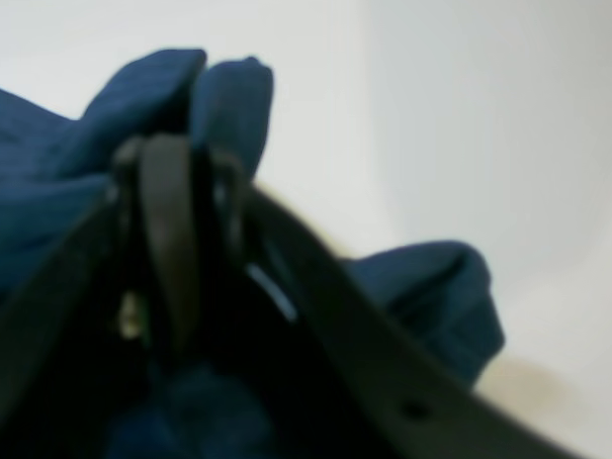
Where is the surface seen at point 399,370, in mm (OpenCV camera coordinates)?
(10, 16, 67)

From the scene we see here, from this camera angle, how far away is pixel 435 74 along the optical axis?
227 mm

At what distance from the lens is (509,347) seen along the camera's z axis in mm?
181

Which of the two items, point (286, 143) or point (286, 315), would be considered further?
point (286, 143)

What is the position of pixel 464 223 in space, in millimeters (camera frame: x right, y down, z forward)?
(51, -2, 200)

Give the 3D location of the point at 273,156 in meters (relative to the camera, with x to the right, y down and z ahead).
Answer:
(-0.013, -0.027, 0.203)

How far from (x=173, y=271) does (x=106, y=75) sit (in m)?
0.150

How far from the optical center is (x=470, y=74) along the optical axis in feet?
0.751

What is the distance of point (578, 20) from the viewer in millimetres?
247

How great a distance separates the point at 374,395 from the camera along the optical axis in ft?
0.205

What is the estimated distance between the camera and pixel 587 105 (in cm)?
22.7

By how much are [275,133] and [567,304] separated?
0.109 m

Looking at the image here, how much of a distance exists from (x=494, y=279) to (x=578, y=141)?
66mm

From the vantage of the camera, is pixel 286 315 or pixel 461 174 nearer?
pixel 286 315

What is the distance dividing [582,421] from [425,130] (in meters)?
0.104

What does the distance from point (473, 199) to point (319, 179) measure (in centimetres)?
5.2

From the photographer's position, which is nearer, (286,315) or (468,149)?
(286,315)

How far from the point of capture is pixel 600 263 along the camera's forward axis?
0.199 metres

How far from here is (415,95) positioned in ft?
0.727

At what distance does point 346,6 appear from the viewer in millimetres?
240

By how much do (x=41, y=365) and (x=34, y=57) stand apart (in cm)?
19.3
